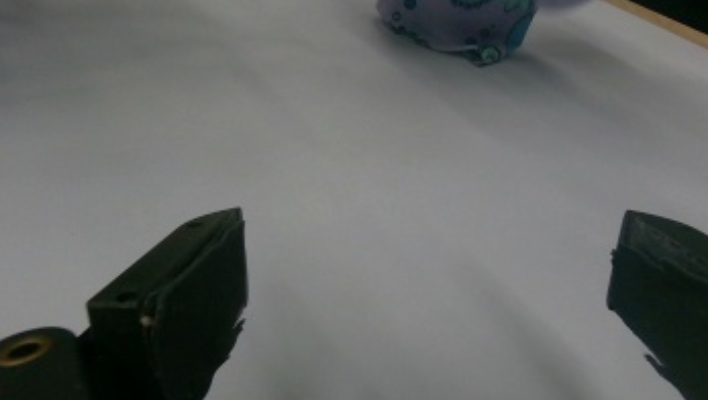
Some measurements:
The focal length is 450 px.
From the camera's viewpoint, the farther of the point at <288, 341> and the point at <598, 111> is the point at <598, 111>.
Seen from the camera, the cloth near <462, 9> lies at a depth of 29.1 cm.
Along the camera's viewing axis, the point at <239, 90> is 26.3 cm out.
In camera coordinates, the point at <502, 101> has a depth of 27.6 cm.
